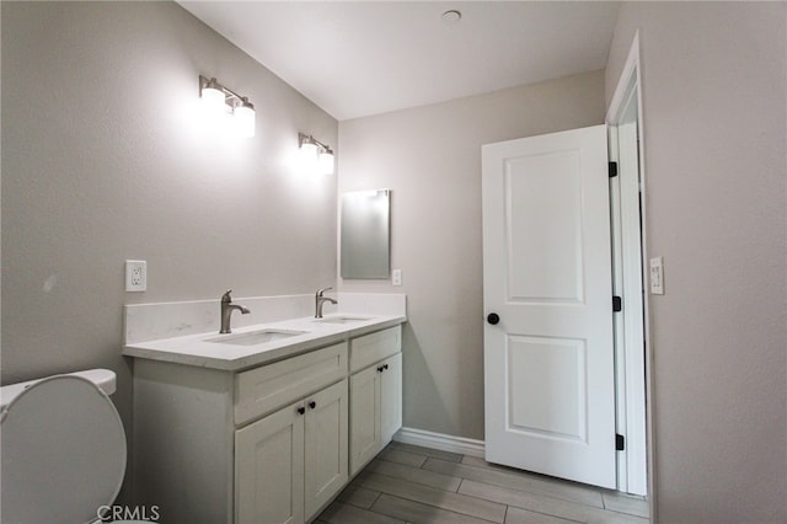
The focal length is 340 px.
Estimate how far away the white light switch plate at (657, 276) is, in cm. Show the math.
Opposite edges: (656, 257), (657, 295)
Real span ≈ 12.8 cm
Span in pixels = √((657 - 656)² + (295 - 257)²) = 38 px
Distance = focal length × real span / span in pixels = 340 × 12.8 / 38 = 114.5 cm
